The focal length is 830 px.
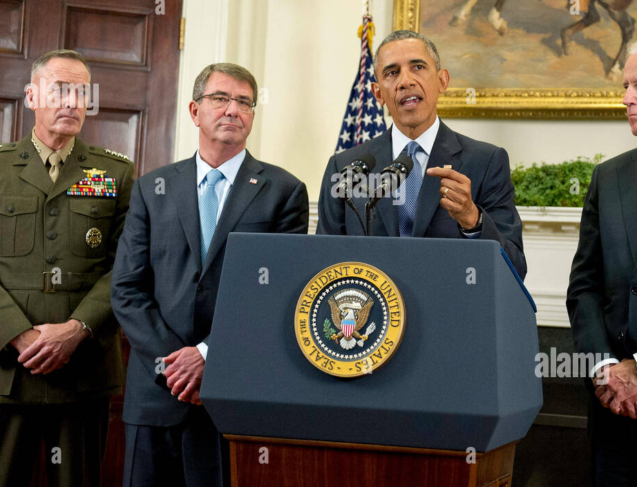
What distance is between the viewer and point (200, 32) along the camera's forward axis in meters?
4.53

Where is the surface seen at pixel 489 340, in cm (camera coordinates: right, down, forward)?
(30, 17, 147)

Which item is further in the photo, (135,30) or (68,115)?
(135,30)

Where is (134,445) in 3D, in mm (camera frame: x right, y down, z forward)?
(-516, 569, 2385)

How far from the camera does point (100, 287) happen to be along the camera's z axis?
2.77 m

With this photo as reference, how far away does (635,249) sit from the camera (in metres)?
2.19

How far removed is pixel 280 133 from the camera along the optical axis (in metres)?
4.63

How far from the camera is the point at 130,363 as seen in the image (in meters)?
2.50

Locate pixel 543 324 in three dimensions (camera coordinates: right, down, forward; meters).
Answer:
(1.10, 0.40, 4.01)

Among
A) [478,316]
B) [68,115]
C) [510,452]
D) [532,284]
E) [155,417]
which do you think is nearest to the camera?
[478,316]

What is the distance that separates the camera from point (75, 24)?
14.4 feet

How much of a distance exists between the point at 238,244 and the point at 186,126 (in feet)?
9.67

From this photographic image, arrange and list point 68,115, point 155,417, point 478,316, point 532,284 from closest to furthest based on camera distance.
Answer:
1. point 478,316
2. point 155,417
3. point 68,115
4. point 532,284

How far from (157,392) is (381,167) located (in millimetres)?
894

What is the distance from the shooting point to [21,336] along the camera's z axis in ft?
8.71

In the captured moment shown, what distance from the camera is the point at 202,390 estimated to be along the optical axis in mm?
1611

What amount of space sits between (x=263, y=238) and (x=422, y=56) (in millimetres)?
894

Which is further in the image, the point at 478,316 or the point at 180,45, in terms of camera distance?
the point at 180,45

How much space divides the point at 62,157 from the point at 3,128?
1555 mm

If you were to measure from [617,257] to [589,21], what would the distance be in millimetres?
2438

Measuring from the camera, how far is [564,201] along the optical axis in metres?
3.96

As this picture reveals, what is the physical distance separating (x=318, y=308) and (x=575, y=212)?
2.62 metres

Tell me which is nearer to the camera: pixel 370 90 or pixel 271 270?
pixel 271 270
